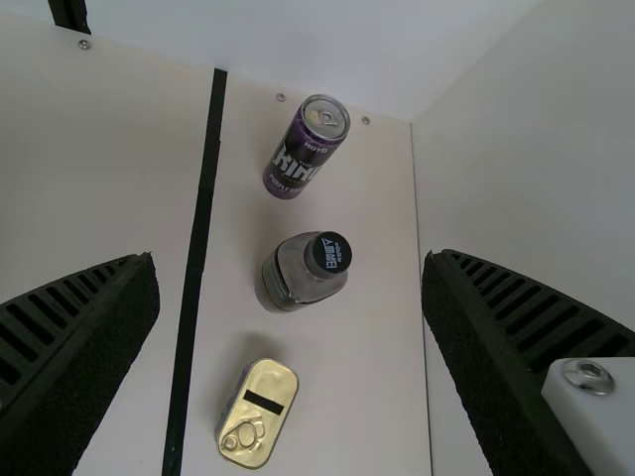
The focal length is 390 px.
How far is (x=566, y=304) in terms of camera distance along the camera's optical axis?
0.245 ft

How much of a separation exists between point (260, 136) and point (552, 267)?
38.6cm

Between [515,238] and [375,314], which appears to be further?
[375,314]

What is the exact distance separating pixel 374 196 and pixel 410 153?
116mm

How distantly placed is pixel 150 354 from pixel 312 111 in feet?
0.997

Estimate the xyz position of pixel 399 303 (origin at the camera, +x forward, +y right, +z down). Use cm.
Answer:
(54.0, 11.2, 9.2)

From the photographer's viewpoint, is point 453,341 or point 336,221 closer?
point 453,341

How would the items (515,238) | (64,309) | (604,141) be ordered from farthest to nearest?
1. (515,238)
2. (604,141)
3. (64,309)

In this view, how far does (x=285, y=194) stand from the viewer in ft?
1.669

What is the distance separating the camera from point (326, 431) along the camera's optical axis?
0.451 metres

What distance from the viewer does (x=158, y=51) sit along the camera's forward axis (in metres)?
0.518

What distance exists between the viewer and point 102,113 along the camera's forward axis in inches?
18.38

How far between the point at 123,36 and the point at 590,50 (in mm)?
532

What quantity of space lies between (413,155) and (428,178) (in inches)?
2.50

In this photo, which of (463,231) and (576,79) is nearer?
(576,79)

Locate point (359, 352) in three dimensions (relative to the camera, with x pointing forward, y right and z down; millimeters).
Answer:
(497, 53, 147)

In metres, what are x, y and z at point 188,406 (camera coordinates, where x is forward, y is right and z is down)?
(0.406, -0.137, 0.177)

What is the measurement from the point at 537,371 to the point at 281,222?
455mm

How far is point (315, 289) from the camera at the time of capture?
0.356 meters

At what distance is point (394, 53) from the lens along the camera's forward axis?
20.42 inches

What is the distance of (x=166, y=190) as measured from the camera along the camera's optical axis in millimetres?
467

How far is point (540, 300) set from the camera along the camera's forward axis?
0.077 meters

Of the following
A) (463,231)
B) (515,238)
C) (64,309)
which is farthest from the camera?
(463,231)
